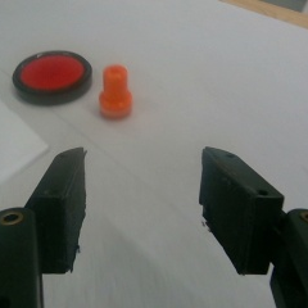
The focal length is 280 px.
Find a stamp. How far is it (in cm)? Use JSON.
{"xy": [114, 91], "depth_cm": 21.3}
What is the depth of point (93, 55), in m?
0.286
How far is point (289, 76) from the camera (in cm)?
25.8
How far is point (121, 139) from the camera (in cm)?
20.6
